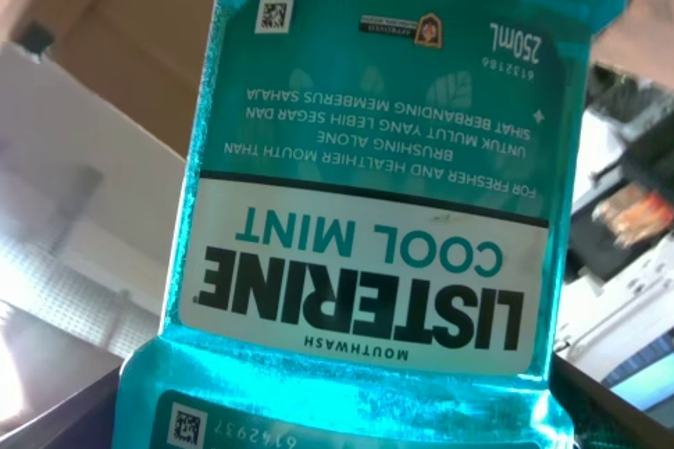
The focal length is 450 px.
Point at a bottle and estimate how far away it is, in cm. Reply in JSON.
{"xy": [353, 341], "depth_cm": 7.1}
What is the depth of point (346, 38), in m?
0.075
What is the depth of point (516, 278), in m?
0.076
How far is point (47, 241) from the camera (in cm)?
203.9
